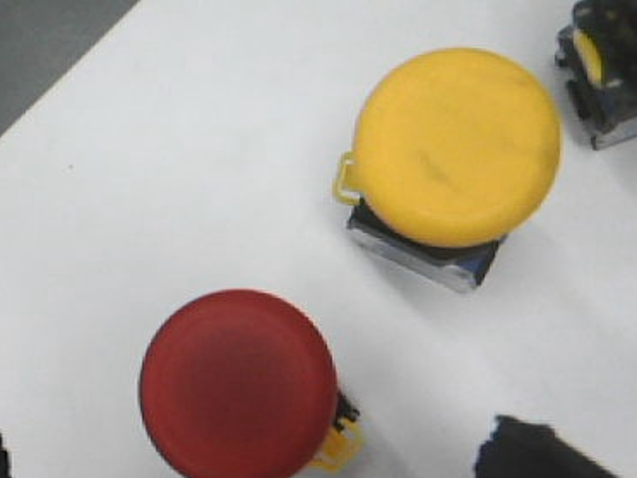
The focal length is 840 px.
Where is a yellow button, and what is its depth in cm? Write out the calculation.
Pixel: (454, 165)
Endpoints: (359, 115), (551, 179)
Apparent size = √((551 − 359)² + (179 − 115)²) = 202 px
Actual size ≈ 3.8 cm
Depth = focal length × actual size / apparent size = 840 × 3.8 / 202 = 15.8 cm
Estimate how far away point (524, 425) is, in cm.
11.6
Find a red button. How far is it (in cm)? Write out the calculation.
Pixel: (237, 372)
Endpoints: (139, 390), (336, 390)
Apparent size = 336 − 139 = 197 px
Actual size ≈ 3.8 cm
Depth = focal length × actual size / apparent size = 840 × 3.8 / 197 = 16.2 cm
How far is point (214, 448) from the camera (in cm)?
15.7
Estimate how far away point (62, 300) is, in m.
0.246
